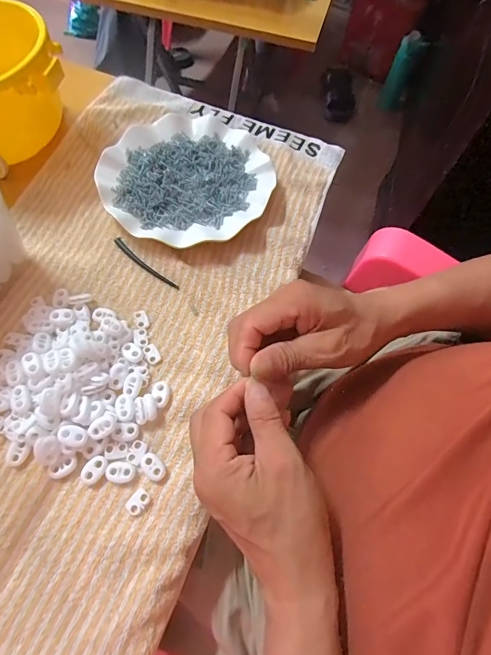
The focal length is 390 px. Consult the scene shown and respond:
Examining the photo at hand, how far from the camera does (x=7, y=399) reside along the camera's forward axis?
12.08 inches

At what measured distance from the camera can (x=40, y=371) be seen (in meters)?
0.31

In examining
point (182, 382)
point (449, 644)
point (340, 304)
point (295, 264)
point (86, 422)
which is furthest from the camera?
point (295, 264)

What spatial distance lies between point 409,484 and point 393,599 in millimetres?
61

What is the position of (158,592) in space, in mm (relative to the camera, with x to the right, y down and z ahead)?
(-62, 185, 275)

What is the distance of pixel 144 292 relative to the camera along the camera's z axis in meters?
0.37

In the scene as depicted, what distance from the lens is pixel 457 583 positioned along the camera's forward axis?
21.1 cm

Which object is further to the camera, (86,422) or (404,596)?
(86,422)

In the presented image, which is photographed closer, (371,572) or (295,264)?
(371,572)

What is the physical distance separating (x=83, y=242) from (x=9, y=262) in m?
0.07

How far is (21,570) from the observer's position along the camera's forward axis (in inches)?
10.79

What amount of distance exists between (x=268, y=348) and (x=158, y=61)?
114.7cm

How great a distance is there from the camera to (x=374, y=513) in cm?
24.8

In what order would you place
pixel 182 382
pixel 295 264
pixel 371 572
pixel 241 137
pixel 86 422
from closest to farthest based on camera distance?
pixel 371 572
pixel 86 422
pixel 182 382
pixel 295 264
pixel 241 137

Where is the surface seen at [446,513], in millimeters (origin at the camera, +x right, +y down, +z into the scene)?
(113, 105, 230)

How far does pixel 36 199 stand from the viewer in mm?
403

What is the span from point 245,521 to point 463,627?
115 millimetres

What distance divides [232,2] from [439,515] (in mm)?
757

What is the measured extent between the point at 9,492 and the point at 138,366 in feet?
0.44

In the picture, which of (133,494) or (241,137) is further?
(241,137)

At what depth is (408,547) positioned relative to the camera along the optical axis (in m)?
0.23

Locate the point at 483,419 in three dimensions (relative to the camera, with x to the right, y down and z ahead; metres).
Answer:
(0.149, 0.057, 0.254)

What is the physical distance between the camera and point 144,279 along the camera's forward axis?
0.38m
